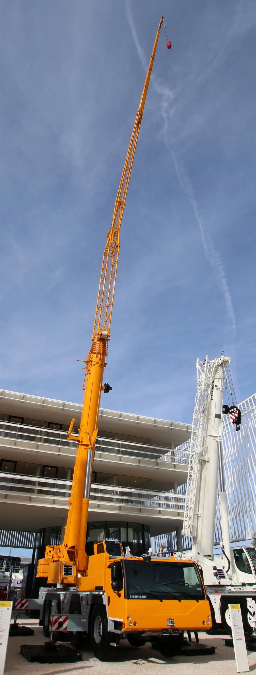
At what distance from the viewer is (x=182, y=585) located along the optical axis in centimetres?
953

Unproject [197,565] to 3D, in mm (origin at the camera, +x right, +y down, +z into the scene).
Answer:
(1745, 5712, 10086)

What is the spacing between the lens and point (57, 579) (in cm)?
1385

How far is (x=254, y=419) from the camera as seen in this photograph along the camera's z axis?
35.6 metres

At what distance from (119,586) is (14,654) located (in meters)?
3.88

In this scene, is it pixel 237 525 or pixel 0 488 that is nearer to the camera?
pixel 0 488

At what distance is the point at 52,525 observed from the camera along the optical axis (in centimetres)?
3441

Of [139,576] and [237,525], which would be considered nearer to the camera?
[139,576]

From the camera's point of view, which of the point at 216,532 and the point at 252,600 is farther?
the point at 216,532

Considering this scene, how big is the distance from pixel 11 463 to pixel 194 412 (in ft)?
65.2

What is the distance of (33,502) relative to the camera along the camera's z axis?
27.1 meters

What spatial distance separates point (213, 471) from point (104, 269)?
12.6 metres

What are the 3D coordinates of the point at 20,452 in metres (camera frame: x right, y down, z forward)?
(-7.67, 8.20, 28.83)

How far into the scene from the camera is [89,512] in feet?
94.7

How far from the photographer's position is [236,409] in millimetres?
20156

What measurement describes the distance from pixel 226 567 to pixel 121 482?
22.5 m

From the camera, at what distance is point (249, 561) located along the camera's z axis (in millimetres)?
14273

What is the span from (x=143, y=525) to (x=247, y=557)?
20444 mm

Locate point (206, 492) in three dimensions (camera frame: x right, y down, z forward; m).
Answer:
(3.29, 6.43, 16.80)

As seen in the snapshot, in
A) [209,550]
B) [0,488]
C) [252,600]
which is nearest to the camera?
[252,600]

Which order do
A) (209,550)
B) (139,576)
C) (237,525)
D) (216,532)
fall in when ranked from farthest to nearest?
(216,532)
(237,525)
(209,550)
(139,576)

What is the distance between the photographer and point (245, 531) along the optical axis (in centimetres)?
3588

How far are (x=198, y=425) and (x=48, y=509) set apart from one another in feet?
51.0
